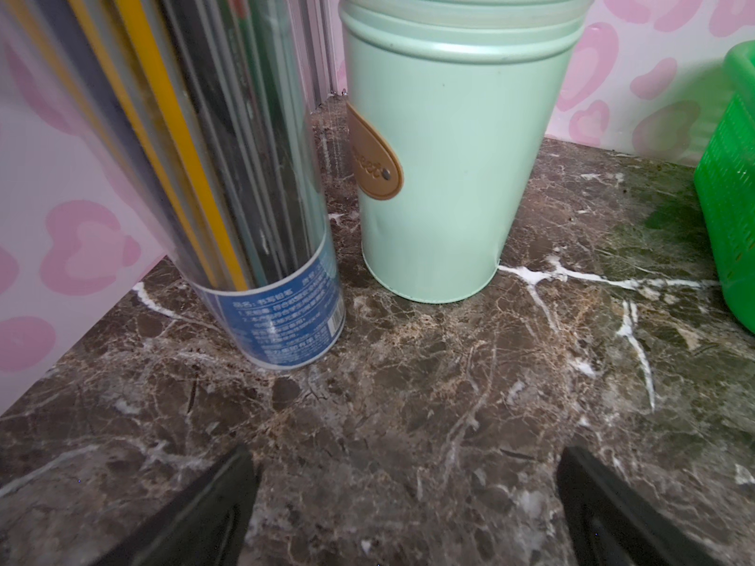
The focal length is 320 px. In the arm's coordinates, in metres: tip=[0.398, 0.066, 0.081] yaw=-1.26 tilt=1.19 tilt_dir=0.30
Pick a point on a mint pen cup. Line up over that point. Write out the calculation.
Mint pen cup: pixel (454, 69)
Spot straight below the gripper: (406, 502)
Offset right in the picture ≈ 0.013 m
Offset up in the picture ≈ 0.099 m
Picture right, in the arm's axes = (cos(yaw), sin(yaw)) = (cos(-1.26), sin(-1.26)) = (0.306, -0.952)
Picture up, in the arm's axes = (-sin(yaw), cos(yaw)) = (0.952, 0.306)
Move = offset right · picture right + offset up · picture up = 0.013 · (0.306, -0.952) + 0.099 · (0.952, 0.306) = (0.098, 0.018) m
Target = tip + move = (0.398, 0.066) + (0.098, 0.018) = (0.496, 0.084) m
Length of the move = √(0.098² + 0.018²) = 0.100 m
Lined up already (within 0.02 m)? 0.100 ≥ 0.02, so no
